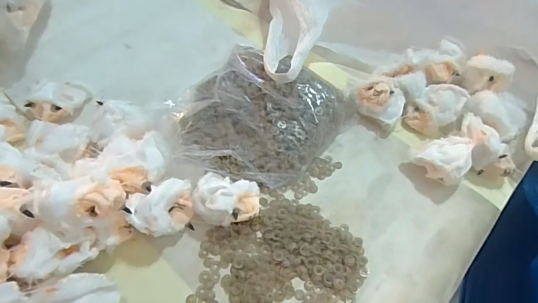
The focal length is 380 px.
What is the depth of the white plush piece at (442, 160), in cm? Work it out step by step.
Edge pixels: (410, 160), (471, 160)
Actual size ~ 6.3 cm
Apparent size = 471 - 410 = 61 px
Depth = focal length * actual size / apparent size = 380 * 6.3 / 61 = 39.2 cm
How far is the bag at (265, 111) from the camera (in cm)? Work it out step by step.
Edge pixels: (195, 86), (324, 151)
Actual size ~ 15.2 cm
Apparent size = sqrt((324 - 195)**2 + (151 - 86)**2) = 144 px
Depth = focal length * actual size / apparent size = 380 * 15.2 / 144 = 40.1 cm
